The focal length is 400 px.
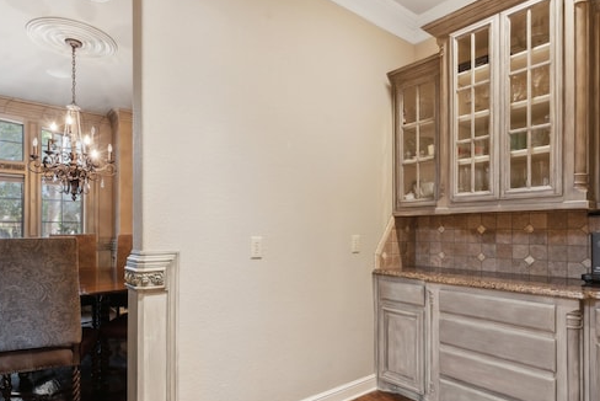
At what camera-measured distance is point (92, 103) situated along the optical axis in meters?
5.38

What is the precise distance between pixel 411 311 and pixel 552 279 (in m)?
0.87

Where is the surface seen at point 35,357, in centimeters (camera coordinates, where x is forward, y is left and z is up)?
(230, 160, -95)

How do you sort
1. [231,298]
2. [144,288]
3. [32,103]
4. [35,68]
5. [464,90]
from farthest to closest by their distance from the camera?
1. [32,103]
2. [35,68]
3. [464,90]
4. [231,298]
5. [144,288]

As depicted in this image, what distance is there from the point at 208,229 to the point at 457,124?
1840mm

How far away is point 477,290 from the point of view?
2.45 m

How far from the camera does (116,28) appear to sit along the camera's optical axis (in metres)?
3.37

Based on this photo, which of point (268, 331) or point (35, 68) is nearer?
point (268, 331)

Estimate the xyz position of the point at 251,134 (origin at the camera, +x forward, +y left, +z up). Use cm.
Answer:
(239, 30, 39)

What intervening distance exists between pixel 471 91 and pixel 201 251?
2.04 m

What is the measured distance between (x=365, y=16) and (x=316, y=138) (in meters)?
1.11

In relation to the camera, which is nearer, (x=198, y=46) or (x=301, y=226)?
(x=198, y=46)

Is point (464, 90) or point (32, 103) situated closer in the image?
point (464, 90)

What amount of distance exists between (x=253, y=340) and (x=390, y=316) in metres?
1.12

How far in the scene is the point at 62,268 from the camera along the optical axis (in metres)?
2.38

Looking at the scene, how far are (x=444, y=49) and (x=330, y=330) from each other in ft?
6.94

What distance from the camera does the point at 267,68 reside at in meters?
2.48

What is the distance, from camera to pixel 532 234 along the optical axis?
2.78m

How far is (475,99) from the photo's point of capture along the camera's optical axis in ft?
8.98

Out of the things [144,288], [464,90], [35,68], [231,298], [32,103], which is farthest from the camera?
[32,103]

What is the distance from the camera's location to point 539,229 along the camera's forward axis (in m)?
2.75

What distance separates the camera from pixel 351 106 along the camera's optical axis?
298 cm

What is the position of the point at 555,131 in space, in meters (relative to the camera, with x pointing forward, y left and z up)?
(2.35, -1.43, 0.39)
